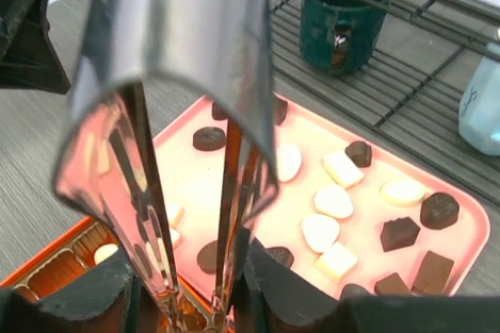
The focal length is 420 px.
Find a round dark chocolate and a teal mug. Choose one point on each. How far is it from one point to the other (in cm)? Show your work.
Round dark chocolate: at (209, 138), depth ≈ 43.5 cm
Teal mug: at (342, 25), depth ≈ 40.1 cm
Difference in the image plane ≈ 16.7 cm
Depth difference = 43.5 − 40.1 = 3.4 cm
Straight-line distance = √(difference in the image plane² + depth difference²) = √(16.7² + 3.4²) = 17.0 cm
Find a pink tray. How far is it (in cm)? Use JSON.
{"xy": [190, 172], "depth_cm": 42.6}
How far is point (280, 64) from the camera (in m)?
0.498
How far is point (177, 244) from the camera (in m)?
0.380
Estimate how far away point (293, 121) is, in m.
0.447
